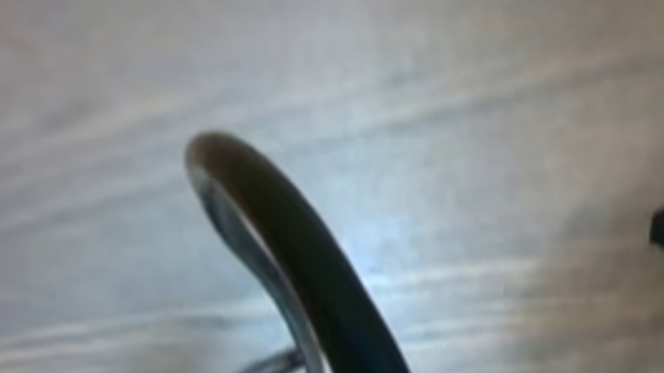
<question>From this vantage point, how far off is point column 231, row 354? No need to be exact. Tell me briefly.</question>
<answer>Point column 231, row 354 has a depth from the camera of 47 cm.</answer>
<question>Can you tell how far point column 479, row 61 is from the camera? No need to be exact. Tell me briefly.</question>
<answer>Point column 479, row 61 appears at a camera distance of 52 cm.</answer>
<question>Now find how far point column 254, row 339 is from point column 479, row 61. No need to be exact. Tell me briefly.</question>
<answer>Point column 254, row 339 lies at a distance from point column 479, row 61 of about 22 cm.</answer>
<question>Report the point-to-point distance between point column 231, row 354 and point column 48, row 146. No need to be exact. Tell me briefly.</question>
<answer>Taking depth into account, point column 231, row 354 and point column 48, row 146 are 15 cm apart.</answer>
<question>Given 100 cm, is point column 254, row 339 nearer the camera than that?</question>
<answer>yes</answer>
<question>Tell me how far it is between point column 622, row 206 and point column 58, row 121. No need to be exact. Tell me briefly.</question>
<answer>A string stretched from point column 622, row 206 to point column 58, row 121 would measure 34 cm.</answer>
